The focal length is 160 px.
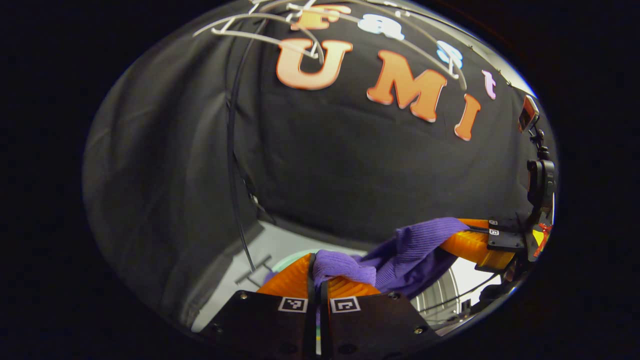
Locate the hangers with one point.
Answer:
[267,38]

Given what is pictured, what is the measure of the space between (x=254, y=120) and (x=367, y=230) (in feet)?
3.367

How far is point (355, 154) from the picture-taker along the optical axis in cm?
72.0

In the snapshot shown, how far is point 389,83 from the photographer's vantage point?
1.630 ft

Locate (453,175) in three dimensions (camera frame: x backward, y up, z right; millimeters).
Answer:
(-681, 43, 777)

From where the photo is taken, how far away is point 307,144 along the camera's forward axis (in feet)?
2.403

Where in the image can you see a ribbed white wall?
(440,297)

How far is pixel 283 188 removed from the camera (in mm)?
908

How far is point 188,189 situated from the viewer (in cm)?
50.6

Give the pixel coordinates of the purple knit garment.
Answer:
(408, 248)

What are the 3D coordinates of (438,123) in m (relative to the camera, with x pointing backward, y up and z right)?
(-0.548, 0.314, 0.566)

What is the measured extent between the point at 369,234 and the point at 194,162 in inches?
44.79

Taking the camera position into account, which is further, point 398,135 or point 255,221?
point 255,221

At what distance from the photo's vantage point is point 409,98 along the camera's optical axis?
1.697 ft

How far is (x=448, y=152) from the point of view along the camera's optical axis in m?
0.614

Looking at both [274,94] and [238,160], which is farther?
[238,160]

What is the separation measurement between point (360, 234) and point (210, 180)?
100.0 centimetres

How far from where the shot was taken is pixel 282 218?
1.061 m

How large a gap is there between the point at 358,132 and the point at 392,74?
35.0cm

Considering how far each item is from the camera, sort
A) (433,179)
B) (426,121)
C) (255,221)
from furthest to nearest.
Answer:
1. (255,221)
2. (433,179)
3. (426,121)
